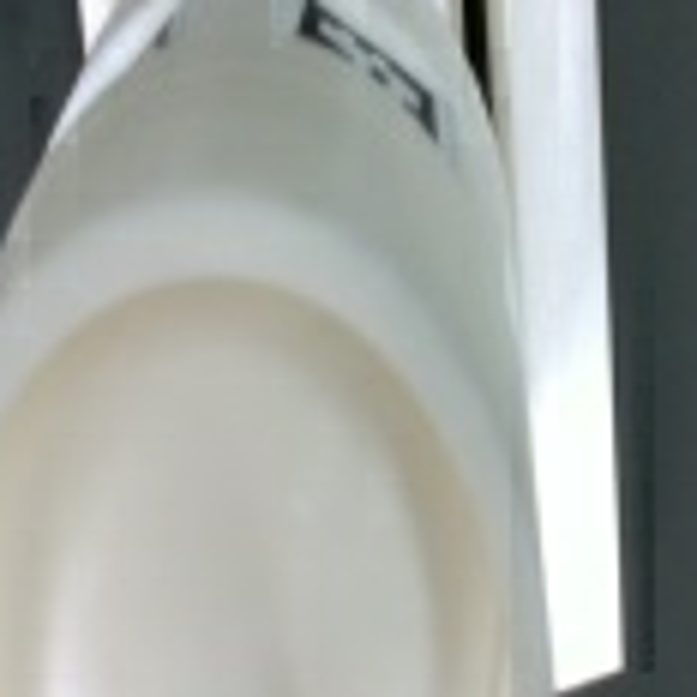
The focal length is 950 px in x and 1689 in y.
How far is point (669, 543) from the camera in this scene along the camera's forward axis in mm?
251

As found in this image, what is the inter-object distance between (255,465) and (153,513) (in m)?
0.011

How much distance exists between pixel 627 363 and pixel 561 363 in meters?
0.039

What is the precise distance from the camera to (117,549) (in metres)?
0.108

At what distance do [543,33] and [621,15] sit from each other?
3.9 centimetres

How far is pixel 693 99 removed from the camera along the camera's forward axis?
0.235 meters

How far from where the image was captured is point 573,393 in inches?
8.48

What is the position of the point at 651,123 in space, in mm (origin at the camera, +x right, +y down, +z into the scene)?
(78, -33, 236)

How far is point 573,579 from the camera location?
0.732ft

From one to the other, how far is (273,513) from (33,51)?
14.9 cm

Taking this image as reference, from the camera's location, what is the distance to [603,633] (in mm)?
226

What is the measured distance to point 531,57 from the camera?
0.205m

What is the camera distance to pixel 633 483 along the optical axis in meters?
0.249

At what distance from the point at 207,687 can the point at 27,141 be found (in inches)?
5.81

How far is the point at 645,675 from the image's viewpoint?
10.08 inches

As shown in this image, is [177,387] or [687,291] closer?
[177,387]

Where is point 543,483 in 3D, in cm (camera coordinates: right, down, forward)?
(4.6, 1.8, 21.9)

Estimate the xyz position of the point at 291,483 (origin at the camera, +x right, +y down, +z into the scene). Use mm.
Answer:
(-6, 9, 108)
